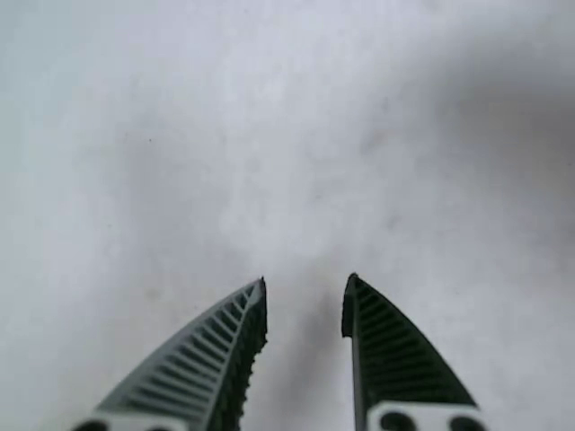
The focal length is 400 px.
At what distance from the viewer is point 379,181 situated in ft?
0.468

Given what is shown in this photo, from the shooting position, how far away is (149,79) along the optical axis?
17.7cm

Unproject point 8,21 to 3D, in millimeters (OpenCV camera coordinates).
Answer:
(-145, -100, 210)

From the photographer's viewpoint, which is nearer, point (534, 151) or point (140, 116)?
point (534, 151)

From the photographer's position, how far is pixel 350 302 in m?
0.117

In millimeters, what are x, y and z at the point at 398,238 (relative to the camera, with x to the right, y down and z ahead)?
(38, 8, 137)

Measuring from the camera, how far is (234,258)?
0.498 ft

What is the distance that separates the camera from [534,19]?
0.457 feet

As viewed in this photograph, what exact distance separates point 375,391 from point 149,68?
0.159m

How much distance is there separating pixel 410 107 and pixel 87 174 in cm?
13.6

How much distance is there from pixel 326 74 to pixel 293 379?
0.112 meters

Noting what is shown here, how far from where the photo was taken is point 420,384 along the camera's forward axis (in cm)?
8.4

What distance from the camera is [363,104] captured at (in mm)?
150

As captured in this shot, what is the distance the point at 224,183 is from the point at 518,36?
0.117m

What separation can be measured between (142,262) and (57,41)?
0.397ft

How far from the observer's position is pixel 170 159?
0.549ft

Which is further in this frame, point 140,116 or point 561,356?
point 140,116

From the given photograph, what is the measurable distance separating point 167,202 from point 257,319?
71 mm

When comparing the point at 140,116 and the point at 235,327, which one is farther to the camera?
the point at 140,116

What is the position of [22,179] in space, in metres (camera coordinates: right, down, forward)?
(-0.120, -0.016, 0.185)

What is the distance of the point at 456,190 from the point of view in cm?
13.5
